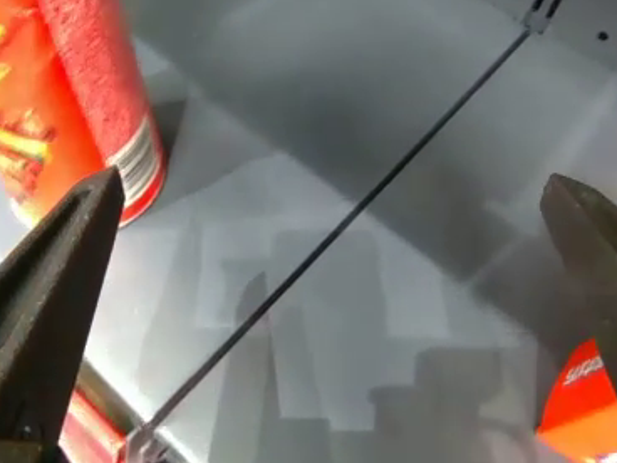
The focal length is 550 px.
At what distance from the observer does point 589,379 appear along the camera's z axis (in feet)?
0.662

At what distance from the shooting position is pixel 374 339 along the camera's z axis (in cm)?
23.2

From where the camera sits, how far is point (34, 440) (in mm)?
81

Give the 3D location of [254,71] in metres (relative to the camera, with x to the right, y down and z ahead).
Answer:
(-0.030, -0.087, 0.293)

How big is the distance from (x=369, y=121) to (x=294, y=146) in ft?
0.147

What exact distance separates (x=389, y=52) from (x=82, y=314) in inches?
10.15

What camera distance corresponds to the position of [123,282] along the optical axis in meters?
0.229

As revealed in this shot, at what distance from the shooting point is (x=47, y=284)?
0.286 feet

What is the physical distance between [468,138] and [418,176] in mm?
40

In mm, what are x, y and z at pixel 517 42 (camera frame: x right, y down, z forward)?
(124, -112, 321)

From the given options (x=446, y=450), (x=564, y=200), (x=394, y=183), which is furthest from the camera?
(x=394, y=183)

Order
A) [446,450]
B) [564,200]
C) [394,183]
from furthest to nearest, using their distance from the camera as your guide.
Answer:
[394,183], [446,450], [564,200]

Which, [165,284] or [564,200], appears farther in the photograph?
[165,284]

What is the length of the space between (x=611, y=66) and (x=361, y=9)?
147 millimetres

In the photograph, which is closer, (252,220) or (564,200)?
(564,200)

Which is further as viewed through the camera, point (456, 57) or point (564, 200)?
point (456, 57)

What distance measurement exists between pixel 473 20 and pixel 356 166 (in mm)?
134

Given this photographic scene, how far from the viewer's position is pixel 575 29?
0.306 meters

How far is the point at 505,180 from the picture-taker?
0.281 m

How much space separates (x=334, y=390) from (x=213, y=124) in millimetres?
141

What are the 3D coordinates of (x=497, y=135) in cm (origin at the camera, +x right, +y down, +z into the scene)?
(10.1, -5.2, 29.4)

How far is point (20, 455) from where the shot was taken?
0.206 feet

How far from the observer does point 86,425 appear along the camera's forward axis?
0.665 ft
